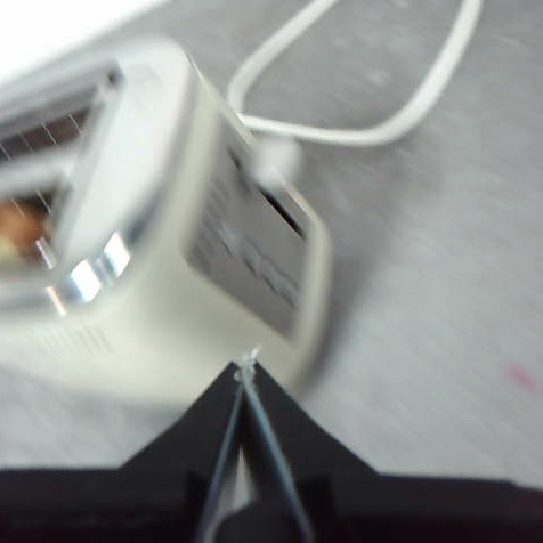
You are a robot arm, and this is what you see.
Question: Which way must you shift to be aligned with the toaster: left or right? Answer in a sentence.
Answer: I'm going with left.

Question: Along the approach direction, how far is the toaster past the fingertips? Tell me briefly.
Answer: Approx. 3.6 inches.

